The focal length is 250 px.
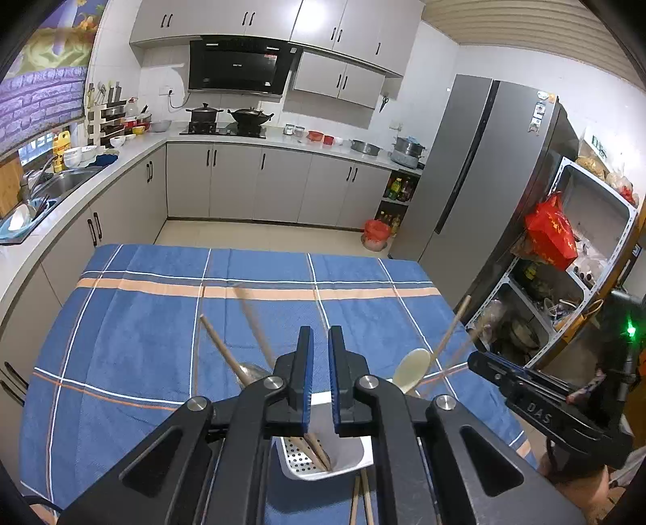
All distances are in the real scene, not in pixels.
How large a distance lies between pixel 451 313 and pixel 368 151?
215.1 centimetres

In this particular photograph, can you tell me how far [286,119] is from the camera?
2076 millimetres

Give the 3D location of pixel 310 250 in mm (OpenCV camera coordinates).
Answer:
(-91, -152, 2021)

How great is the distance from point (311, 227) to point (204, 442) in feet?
7.659

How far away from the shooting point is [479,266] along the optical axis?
1.282 metres

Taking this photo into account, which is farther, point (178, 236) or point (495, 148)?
point (178, 236)

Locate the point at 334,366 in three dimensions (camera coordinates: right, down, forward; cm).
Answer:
(0.5, 3.7, 8.9)

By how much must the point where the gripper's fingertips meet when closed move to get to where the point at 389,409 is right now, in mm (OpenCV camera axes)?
(21, 8, -65)

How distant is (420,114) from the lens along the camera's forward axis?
228.7 cm

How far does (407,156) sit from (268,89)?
1454 millimetres

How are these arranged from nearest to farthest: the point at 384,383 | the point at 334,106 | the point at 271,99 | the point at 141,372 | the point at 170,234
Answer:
the point at 384,383
the point at 141,372
the point at 170,234
the point at 271,99
the point at 334,106

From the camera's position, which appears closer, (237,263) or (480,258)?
(237,263)

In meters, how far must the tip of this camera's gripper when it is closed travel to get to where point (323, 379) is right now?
0.235

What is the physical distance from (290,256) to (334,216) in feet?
6.066

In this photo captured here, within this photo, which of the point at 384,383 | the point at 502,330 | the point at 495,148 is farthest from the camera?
the point at 502,330

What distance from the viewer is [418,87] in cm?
206.2

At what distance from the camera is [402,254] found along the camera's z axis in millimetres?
2034

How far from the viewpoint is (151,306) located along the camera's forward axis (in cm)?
33.4

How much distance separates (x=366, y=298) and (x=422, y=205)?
1575mm

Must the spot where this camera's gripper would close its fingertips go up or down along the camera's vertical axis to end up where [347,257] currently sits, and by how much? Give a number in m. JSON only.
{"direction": "up", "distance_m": 0.064}

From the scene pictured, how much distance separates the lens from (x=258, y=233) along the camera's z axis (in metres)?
2.048

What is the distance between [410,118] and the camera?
7.589 feet

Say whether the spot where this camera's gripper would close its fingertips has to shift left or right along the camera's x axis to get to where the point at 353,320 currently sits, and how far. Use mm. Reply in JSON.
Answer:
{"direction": "right", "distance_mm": 58}

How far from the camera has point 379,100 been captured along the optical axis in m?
2.120

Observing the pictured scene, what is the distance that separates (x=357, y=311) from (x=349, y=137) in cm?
239.2

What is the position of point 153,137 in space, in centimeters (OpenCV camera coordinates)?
(-128.9, -100.6, 137.8)
